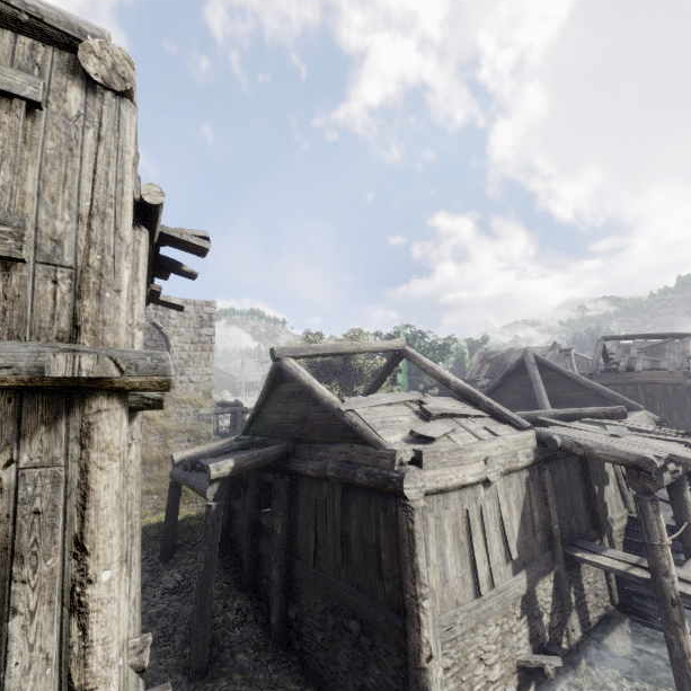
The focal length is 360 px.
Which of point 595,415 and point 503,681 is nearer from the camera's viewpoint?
point 503,681

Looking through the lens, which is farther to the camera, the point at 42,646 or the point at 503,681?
the point at 503,681

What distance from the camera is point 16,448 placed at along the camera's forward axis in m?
2.20

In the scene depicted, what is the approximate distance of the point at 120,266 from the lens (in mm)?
2760

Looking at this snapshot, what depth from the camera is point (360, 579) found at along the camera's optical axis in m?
7.42

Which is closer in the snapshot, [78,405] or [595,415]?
[78,405]

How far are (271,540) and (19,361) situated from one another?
1024 cm

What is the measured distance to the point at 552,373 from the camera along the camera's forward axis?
18.1 meters

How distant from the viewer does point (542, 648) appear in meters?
8.04

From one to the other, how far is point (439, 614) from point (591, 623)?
5858mm

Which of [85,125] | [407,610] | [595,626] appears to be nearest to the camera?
[85,125]

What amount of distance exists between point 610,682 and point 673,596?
279cm

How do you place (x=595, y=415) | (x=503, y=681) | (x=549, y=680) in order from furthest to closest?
(x=595, y=415) > (x=549, y=680) > (x=503, y=681)

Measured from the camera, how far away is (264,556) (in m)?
10.9

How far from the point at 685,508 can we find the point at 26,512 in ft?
41.8

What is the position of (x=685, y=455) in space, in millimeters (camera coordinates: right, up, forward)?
(7406, -2413, 7968)

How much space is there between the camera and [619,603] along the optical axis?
10208mm

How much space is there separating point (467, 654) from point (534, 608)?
2471 millimetres

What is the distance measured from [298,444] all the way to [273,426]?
1.73 m

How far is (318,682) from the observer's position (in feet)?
26.6

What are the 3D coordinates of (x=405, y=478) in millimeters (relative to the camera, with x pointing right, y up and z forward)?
(1110, -2485, 6745)

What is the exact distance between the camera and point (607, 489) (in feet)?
38.0

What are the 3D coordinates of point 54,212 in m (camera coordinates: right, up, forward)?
(-2.11, 0.96, 2.58)
